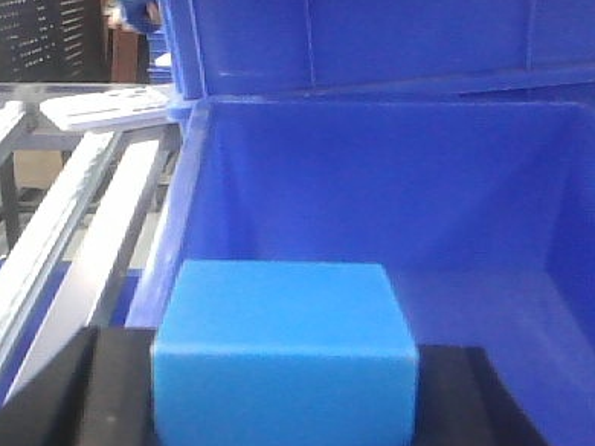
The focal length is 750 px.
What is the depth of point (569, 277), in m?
0.666
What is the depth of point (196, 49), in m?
0.660
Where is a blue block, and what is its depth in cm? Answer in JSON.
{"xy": [287, 361], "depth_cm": 9.8}
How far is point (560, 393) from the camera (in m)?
0.581
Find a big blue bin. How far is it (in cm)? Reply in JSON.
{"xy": [539, 239], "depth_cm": 70.5}
